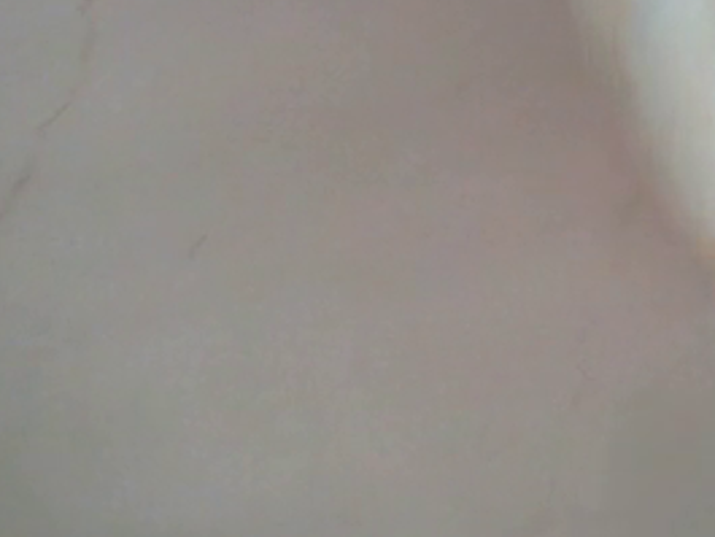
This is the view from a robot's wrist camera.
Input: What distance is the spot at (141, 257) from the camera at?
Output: About 0.312m
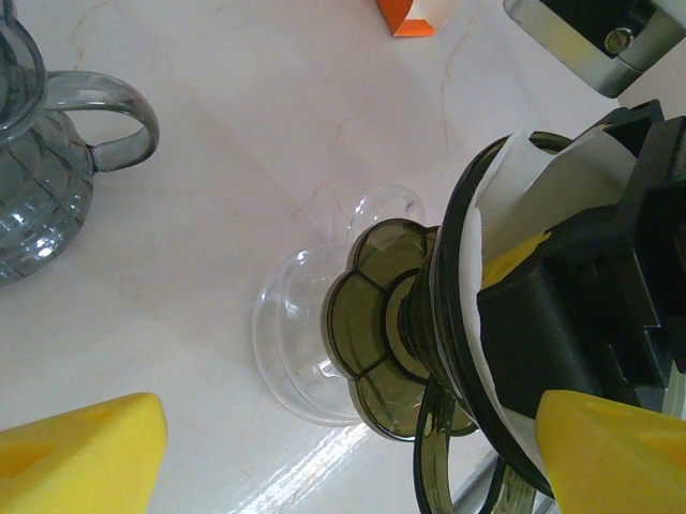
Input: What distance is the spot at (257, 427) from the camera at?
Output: About 0.235m
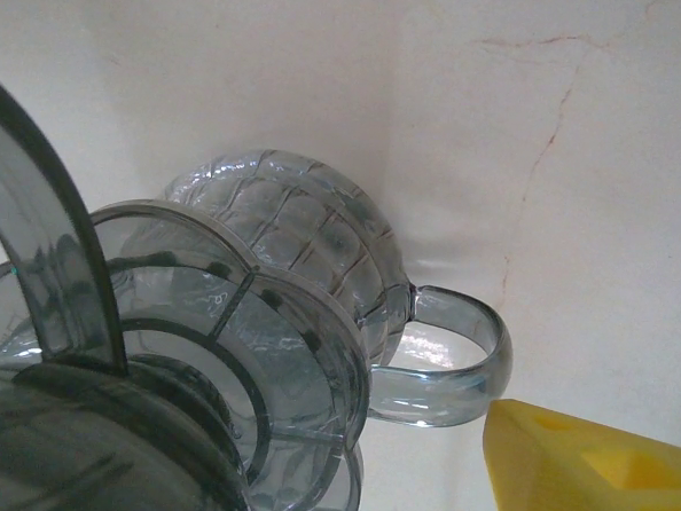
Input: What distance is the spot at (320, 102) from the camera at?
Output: About 0.174m
